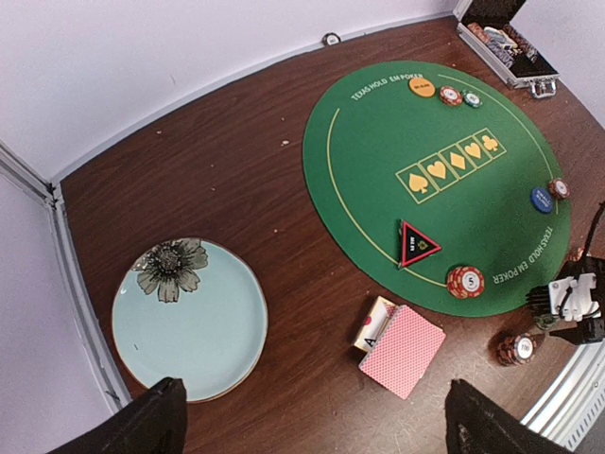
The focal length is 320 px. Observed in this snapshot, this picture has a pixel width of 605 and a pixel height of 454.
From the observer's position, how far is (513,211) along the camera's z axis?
43.0 centimetres

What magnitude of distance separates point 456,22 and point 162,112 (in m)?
0.729

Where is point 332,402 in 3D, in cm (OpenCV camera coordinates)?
(2.5, 19.2, 33.4)

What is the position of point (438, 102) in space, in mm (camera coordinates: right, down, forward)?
(228, -239, 504)

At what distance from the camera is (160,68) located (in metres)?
0.431

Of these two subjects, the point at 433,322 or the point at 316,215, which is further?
the point at 316,215

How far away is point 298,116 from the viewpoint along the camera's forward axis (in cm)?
47.9

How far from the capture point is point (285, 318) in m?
0.369

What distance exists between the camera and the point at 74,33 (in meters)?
0.287

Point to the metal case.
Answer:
[501, 38]

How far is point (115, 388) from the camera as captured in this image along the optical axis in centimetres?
34.7

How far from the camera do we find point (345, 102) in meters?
0.491

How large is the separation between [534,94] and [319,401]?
0.718m

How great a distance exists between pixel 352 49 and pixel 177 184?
42.1cm

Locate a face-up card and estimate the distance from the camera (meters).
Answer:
(371, 322), 0.350 meters

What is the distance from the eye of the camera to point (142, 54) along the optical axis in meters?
0.388

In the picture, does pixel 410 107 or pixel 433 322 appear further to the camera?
pixel 410 107

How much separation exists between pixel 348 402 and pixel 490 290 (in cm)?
23.9

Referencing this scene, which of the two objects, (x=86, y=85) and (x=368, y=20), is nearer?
(x=86, y=85)

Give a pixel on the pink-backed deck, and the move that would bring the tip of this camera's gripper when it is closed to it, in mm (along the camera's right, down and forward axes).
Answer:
[403, 350], offset (100, 71, 229)
